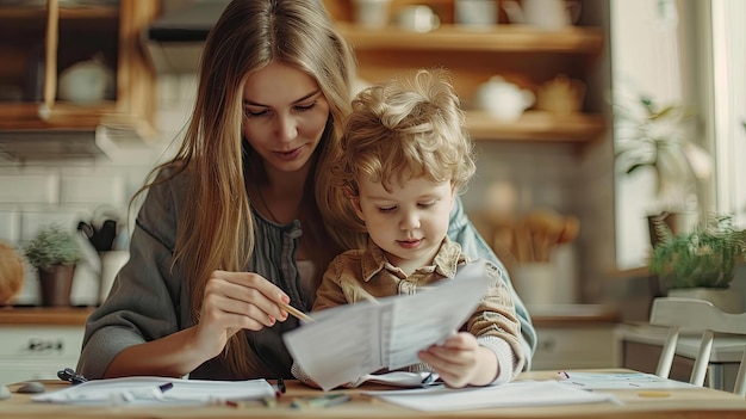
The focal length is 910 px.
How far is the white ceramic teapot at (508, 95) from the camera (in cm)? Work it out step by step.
Endpoints: (480, 84), (529, 108)
Real size ~ 21.4 cm
Size in the image = sqrt((529 - 480)**2 + (108 - 84)**2) = 55 px
Distance = focal length * real size / size in the image = 910 * 21.4 / 55 = 354.1 cm
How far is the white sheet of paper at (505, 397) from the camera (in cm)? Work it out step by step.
Endpoints: (368, 392), (612, 399)
Real size ~ 30.7 cm
Size in the image = sqrt((612 - 368)**2 + (399 - 392)**2) = 244 px
Distance = focal length * real size / size in the image = 910 * 30.7 / 244 = 114.5 cm
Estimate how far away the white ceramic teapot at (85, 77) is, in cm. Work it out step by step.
Endpoints: (58, 79), (114, 78)
Real size ~ 21.3 cm
Size in the image = sqrt((114 - 58)**2 + (79 - 78)**2) = 56 px
Distance = focal length * real size / size in the image = 910 * 21.3 / 56 = 346.1 cm
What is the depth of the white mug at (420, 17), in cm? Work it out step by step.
Endpoints: (396, 18), (439, 18)
Real size ~ 17.2 cm
Size in the image = 439 - 396 = 43 px
Distance = focal length * real size / size in the image = 910 * 17.2 / 43 = 364.0 cm
